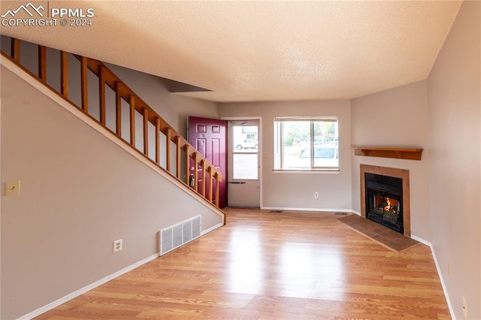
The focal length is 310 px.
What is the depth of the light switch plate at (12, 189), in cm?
235.2
